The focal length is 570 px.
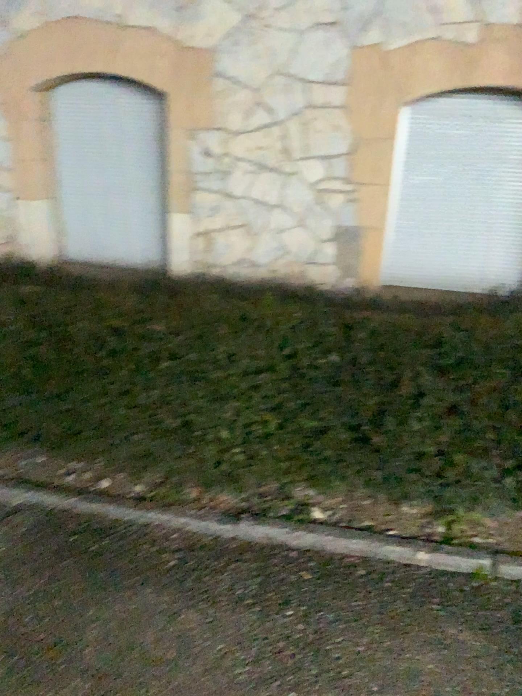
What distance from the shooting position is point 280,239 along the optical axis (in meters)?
4.93

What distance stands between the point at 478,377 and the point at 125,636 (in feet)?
4.43

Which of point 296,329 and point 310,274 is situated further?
point 310,274

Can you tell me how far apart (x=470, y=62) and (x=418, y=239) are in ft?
4.38

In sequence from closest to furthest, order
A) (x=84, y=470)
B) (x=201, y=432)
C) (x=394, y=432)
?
1. (x=394, y=432)
2. (x=201, y=432)
3. (x=84, y=470)

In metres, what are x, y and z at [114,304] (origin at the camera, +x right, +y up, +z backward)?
(-0.55, 0.14, -2.18)

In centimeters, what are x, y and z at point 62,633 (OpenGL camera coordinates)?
(-59, -88, -173)

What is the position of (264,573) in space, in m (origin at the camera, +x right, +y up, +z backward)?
(0.01, -0.80, -1.96)

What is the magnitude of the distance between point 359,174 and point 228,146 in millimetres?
1104

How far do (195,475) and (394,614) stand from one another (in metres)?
0.87

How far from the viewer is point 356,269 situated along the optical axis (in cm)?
490

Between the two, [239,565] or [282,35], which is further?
[282,35]

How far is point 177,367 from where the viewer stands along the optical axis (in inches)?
81.8

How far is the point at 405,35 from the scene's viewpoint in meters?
4.30

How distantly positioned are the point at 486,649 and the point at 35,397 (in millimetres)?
1754

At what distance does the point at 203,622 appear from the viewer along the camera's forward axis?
69.6 inches

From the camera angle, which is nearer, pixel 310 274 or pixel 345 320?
pixel 345 320

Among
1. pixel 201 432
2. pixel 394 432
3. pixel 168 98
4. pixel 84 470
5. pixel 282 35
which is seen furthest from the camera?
pixel 168 98

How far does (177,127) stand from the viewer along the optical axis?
482cm

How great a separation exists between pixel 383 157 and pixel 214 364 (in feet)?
10.6

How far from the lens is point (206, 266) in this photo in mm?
4934

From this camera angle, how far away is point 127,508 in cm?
225

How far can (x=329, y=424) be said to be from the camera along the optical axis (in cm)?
201
